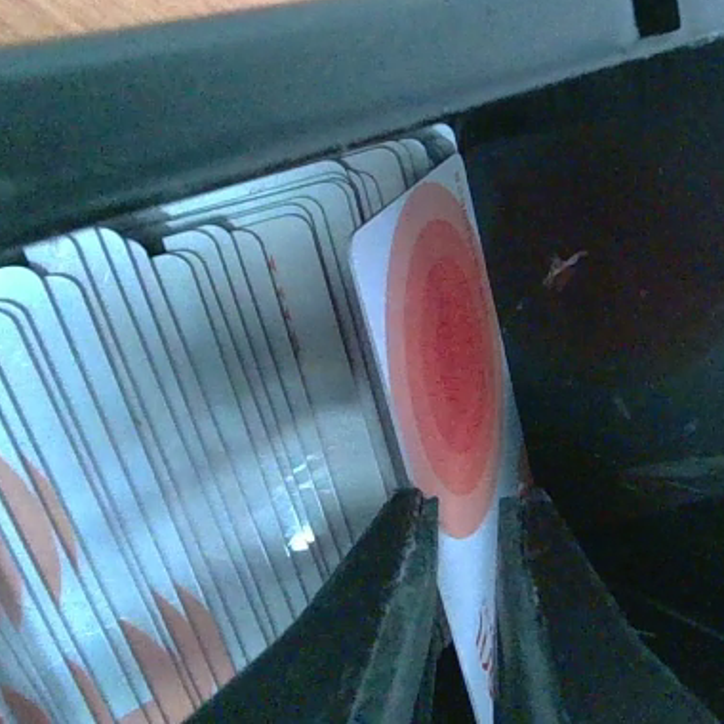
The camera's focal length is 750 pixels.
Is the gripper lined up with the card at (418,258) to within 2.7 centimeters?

Yes.

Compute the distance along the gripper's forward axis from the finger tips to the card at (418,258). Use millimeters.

56 millimeters.

